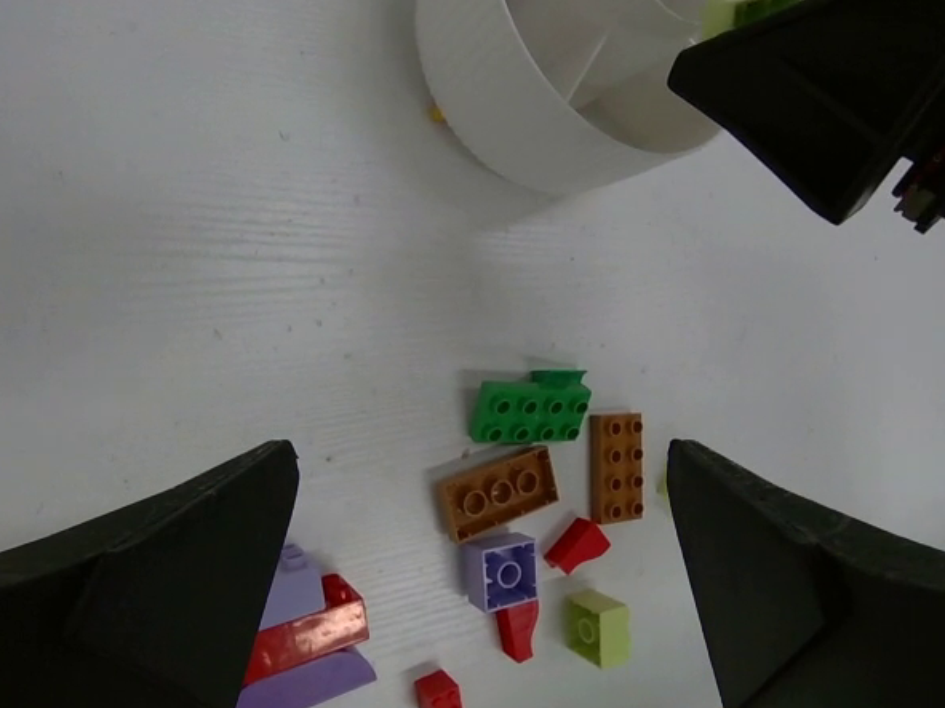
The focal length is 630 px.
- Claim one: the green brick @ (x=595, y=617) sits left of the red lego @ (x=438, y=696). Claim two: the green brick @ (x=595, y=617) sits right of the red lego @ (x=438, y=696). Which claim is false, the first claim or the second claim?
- the first claim
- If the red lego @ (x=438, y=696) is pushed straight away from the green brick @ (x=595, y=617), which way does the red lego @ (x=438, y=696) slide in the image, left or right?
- left
